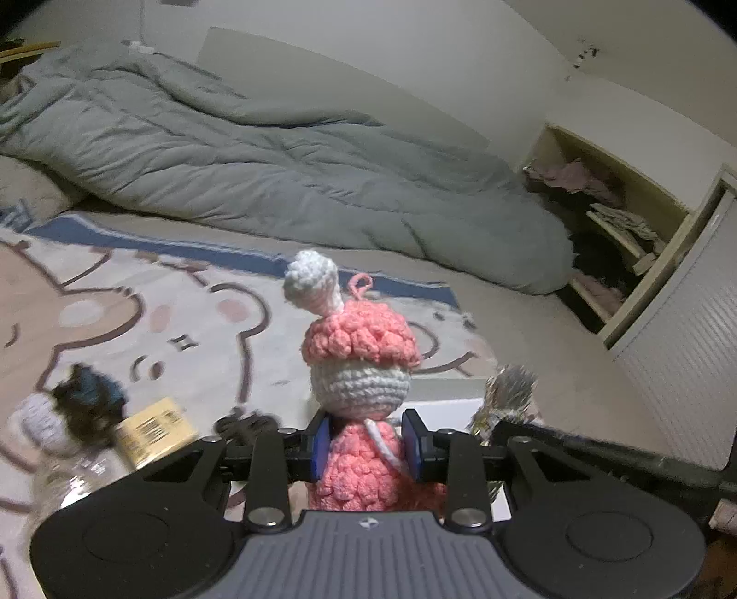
Q: How far is point (x=623, y=207) from me, looking through this camera? Use cm.
A: ~117.3 cm
Q: Point (x=617, y=252) is how far from the camera? Use cm.
A: ~117.7 cm
Q: In the actual world, point (x=412, y=459) is how far from point (x=370, y=252)? Use cm.
A: ~72.2 cm
Q: Find the depth of point (x=370, y=252). Use cm.
A: ~79.0 cm
